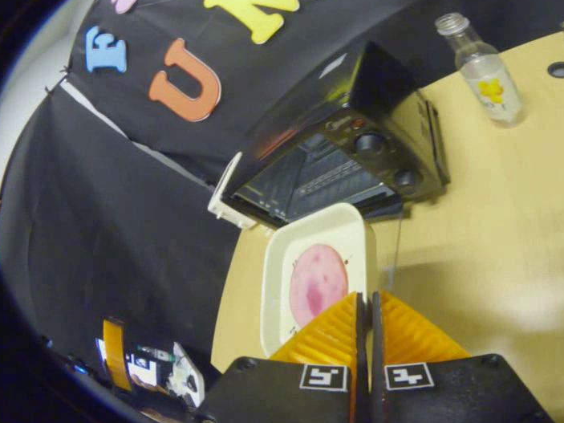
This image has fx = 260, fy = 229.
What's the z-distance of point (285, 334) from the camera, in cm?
20.3 cm
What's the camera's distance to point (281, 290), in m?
0.235 m
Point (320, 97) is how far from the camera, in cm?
29.2 cm
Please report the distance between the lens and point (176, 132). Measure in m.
0.865 m
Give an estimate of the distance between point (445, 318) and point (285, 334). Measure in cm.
17.4 cm
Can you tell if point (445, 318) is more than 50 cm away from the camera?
no
